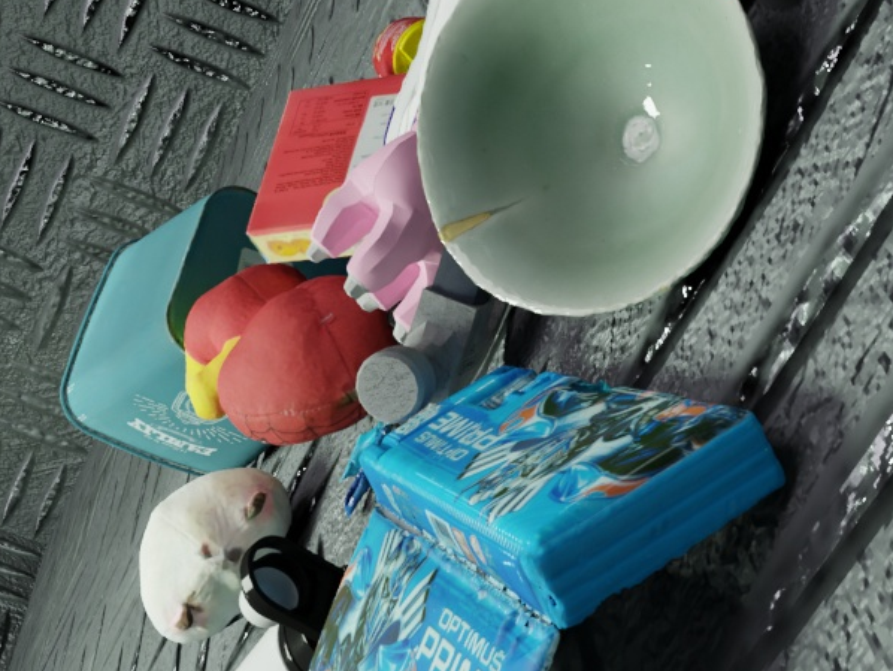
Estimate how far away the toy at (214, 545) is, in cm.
103.8
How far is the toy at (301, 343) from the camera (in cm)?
94.0
